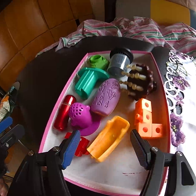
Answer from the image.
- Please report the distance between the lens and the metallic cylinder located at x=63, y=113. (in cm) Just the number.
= 15.8
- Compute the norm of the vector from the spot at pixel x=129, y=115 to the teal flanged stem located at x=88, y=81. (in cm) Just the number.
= 9.8
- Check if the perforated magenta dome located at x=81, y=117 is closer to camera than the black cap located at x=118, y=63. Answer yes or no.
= yes
